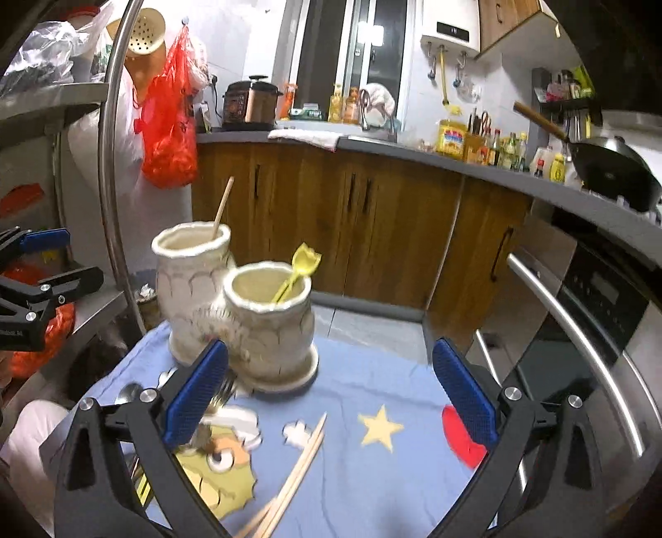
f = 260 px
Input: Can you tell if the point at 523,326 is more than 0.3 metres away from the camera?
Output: Yes
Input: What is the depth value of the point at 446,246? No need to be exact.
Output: I'd say 1.00 metres.
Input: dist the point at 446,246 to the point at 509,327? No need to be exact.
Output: Just about 0.60 metres.
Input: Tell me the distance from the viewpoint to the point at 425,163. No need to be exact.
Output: About 0.85 metres.
